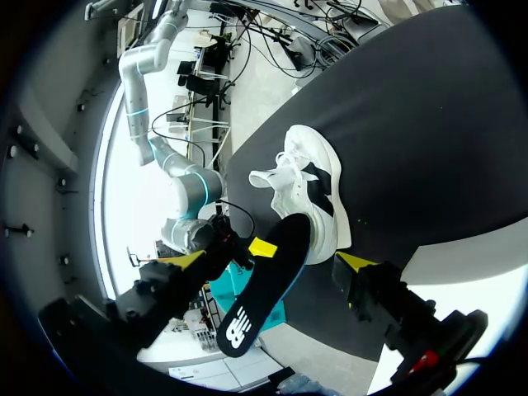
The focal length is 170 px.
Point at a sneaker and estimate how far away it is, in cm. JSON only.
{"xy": [303, 181], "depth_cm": 29.3}
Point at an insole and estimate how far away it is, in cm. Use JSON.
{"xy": [275, 274], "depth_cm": 22.4}
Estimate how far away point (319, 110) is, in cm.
35.8
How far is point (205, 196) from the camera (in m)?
0.420
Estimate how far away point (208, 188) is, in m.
0.422
